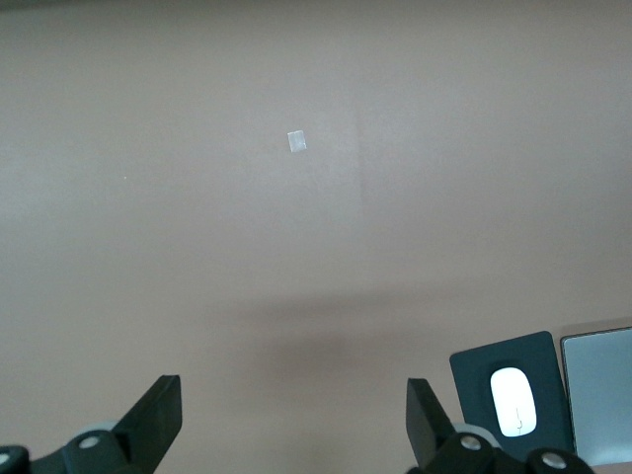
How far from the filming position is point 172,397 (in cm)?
14.3

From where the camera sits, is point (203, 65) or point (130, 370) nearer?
point (203, 65)

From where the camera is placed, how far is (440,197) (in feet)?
1.910

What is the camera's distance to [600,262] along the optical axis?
1.902 feet

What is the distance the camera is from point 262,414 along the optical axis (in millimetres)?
630

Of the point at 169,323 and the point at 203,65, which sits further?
the point at 169,323

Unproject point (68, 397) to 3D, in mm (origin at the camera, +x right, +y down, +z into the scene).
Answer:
(-425, 265, 644)

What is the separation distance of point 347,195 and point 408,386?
1.497 ft

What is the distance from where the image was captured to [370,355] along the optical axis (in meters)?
0.612

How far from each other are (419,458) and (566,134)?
593mm

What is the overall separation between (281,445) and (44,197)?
1.843ft

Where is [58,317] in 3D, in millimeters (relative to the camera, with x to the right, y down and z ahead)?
(-433, 127, 631)

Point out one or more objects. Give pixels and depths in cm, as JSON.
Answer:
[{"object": "laptop", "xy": [602, 395], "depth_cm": 59.2}, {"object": "mouse", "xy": [513, 399], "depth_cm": 58.6}]

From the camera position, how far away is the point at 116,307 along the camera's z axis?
62.5 centimetres

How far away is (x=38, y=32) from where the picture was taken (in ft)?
1.922

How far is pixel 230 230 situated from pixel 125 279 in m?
0.193

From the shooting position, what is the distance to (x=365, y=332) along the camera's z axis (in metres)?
0.609

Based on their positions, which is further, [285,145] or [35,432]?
[35,432]
